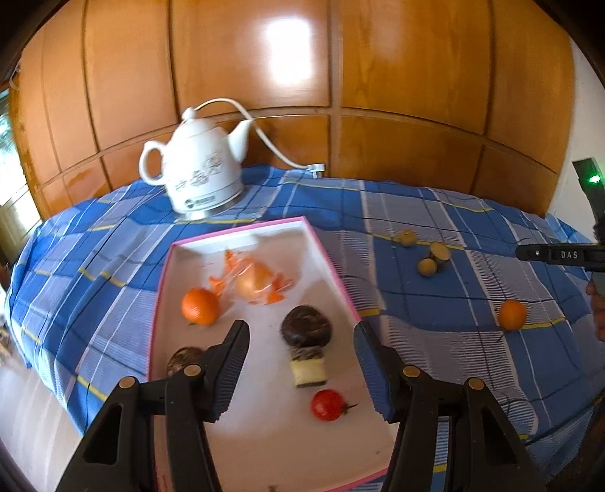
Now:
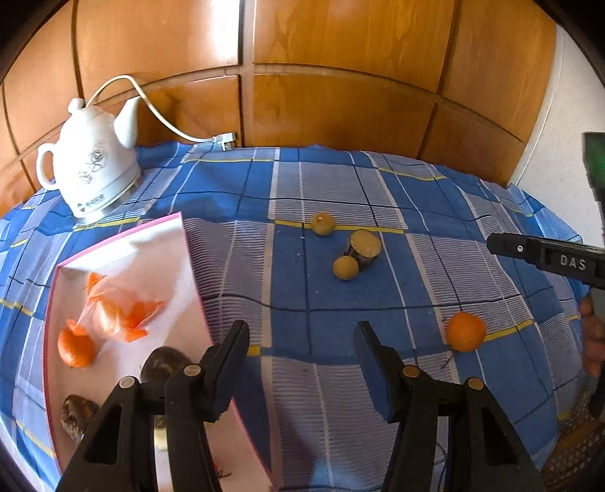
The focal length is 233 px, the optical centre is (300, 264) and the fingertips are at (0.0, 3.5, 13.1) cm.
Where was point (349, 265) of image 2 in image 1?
[429, 265]
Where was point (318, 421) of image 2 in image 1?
[423, 362]
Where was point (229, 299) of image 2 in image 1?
[352, 280]
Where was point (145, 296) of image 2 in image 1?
[281, 271]
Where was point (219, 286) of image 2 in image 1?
[341, 271]
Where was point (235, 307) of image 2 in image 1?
[357, 285]
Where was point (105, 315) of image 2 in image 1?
[253, 277]
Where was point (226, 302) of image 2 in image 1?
[350, 281]
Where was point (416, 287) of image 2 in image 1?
[474, 285]
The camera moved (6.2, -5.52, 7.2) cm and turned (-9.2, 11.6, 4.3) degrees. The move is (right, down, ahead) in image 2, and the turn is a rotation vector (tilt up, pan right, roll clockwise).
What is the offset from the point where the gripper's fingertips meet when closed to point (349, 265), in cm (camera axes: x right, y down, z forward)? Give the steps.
In image 1: (429, 265)
Lens distortion: large, but it mostly cancels out here
With the camera's turn undone = (429, 265) rotated by (9.2, -11.6, -4.3) degrees = (373, 221)
Parallax in y = 221 - 265 = -44 px
Pixels from centre = 221 - 264 = -43 px
Depth = (focal length × move down - pixels from centre × move ahead) / parallax = (233 × (-5.52) - (-43) × 7.2) / (-44) = (-1286.16 - (-309.6)) / (-44) = -976.56 / (-44) = 22.2 cm
Right of the camera = (x - centre x) × depth / focal length = (349 - 300) × 22.2 / 233 = 4.7 cm
Down from the camera = (y - centre y) × depth / focal length = (265 - 264) × 22.2 / 233 = 0.1 cm
From the fingertips = (right, down, depth) - fingertips = (4.7, 0.1, 22.2) - (0.0, 3.5, 13.1) = (4.7, -3.4, 9.1) cm
Between the fingers? no
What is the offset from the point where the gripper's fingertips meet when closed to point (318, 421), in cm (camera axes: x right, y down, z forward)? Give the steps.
In image 1: (423, 362)
Lens distortion: too large to triangulate
Depth ≈ 13.1 cm
Right of the camera ≈ 1.2 cm
Down from the camera ≈ 10.6 cm
From the fingertips = (right, down, depth) - fingertips = (1.2, 10.6, 13.1) - (0.0, 3.5, 13.1) = (1.2, 7.1, 0.0) cm
Between the fingers? no
